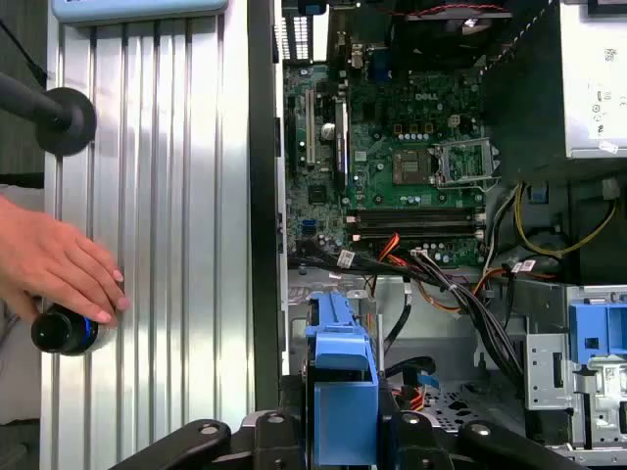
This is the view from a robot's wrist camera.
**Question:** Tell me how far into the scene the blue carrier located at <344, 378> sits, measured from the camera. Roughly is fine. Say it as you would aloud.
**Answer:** five inches

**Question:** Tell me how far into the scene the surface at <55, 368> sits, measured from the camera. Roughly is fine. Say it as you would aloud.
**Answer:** eighteen inches

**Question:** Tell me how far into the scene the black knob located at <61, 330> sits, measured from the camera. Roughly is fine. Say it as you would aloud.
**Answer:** seventeen inches

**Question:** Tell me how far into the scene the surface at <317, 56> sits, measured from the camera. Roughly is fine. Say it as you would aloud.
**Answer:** seventeen inches

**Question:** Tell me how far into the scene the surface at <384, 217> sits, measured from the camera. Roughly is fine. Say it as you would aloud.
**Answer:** eighteen inches

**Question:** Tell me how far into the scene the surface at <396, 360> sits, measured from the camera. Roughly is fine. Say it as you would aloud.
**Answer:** eighteen inches

